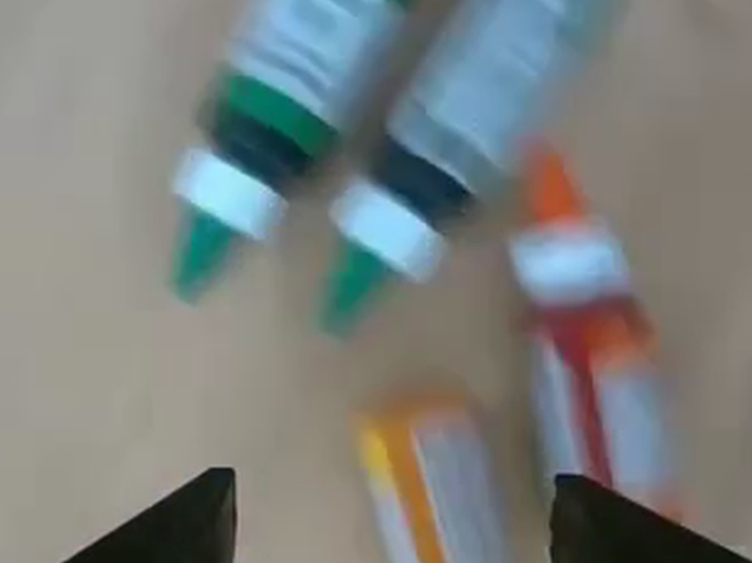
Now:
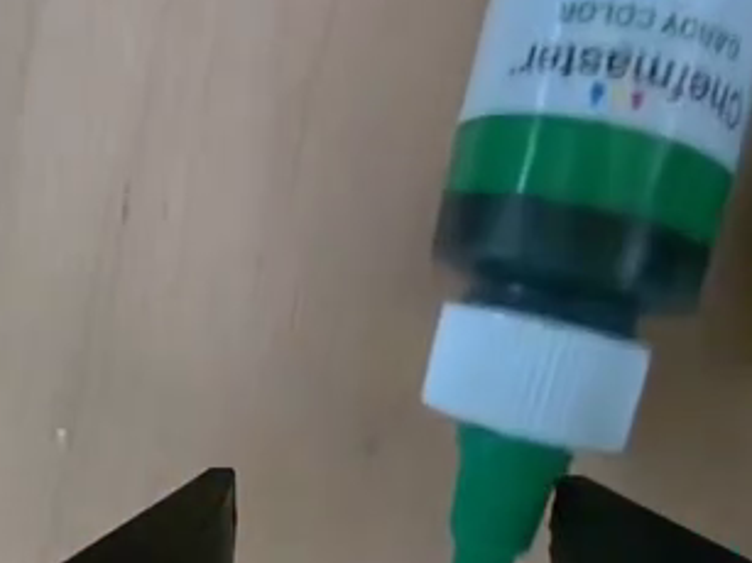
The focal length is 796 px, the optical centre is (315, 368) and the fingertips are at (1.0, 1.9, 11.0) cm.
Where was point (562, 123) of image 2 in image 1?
[250, 79]
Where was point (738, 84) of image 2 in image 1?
[328, 82]
